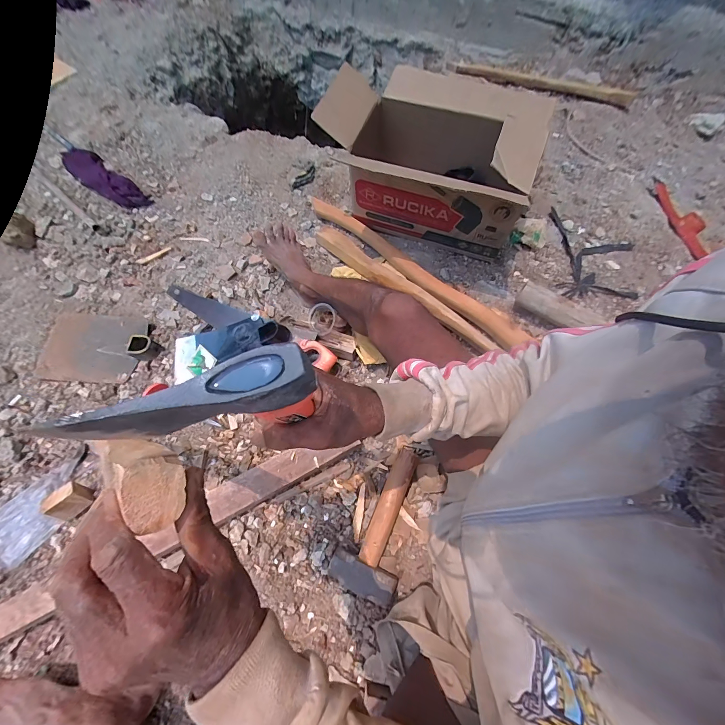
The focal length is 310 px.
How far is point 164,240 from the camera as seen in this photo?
2.947 ft

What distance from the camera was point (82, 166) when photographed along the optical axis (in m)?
0.947

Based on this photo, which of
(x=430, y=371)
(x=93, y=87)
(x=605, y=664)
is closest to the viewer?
(x=605, y=664)

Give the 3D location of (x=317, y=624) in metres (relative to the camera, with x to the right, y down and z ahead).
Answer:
(-0.075, 0.434, 0.520)

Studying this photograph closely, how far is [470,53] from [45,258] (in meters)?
1.871

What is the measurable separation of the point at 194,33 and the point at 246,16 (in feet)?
0.749

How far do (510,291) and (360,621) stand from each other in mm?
816

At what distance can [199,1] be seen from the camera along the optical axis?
127.8 cm

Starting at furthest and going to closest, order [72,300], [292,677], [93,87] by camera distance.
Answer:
[93,87], [72,300], [292,677]

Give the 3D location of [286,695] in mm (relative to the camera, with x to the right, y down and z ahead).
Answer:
(-49, 215, 203)

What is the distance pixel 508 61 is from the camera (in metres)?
1.606

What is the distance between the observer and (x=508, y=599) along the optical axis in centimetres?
22.5

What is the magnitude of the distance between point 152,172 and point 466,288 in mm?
1024

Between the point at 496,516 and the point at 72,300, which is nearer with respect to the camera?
the point at 496,516

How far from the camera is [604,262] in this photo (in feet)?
3.063

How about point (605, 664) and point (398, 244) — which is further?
point (398, 244)

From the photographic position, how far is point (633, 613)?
0.147 metres

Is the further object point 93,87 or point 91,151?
point 93,87

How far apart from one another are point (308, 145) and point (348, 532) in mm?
1107

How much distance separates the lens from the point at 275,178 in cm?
97.5

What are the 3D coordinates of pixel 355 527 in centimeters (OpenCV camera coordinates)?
(-1.2, 30.0, 57.0)

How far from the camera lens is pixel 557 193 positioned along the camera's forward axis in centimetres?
106.8

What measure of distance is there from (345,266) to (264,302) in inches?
9.23
